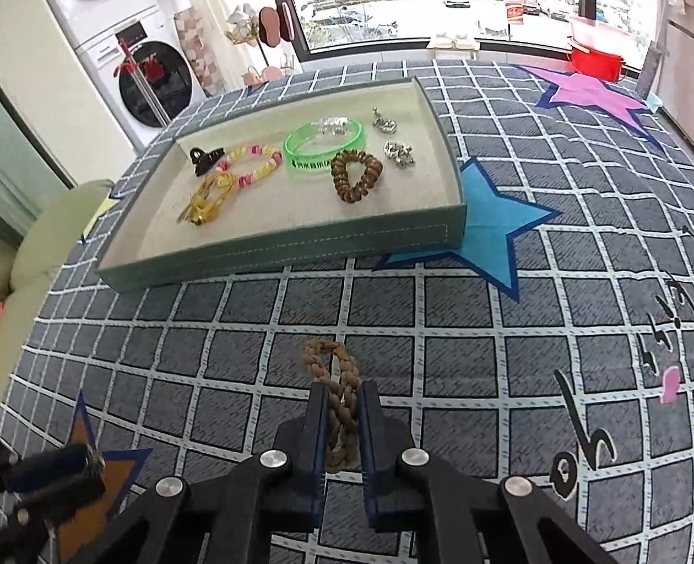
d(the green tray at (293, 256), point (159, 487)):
167mm
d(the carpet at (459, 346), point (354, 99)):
271mm
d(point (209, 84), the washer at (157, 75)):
385mm
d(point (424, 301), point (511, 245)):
71mm
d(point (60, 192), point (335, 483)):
1097mm
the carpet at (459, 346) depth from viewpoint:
166mm
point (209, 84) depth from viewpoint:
1615mm
